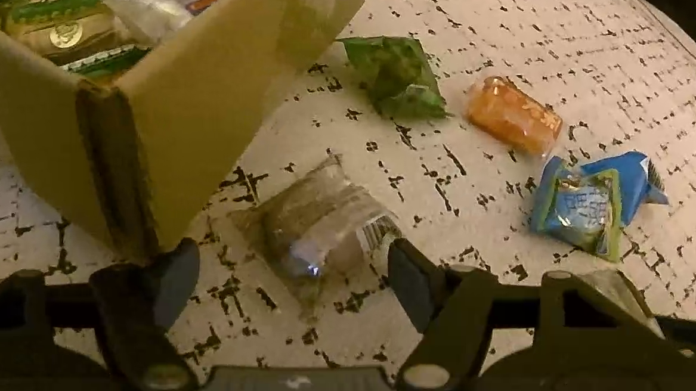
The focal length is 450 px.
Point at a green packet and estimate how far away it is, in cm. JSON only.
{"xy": [392, 75], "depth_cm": 20.2}
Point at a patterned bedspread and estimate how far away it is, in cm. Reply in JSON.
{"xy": [570, 41], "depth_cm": 32.4}
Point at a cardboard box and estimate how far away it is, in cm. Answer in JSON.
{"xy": [204, 101], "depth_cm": 11.0}
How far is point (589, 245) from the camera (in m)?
0.171
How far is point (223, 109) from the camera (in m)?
0.125
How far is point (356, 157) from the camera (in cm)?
19.3
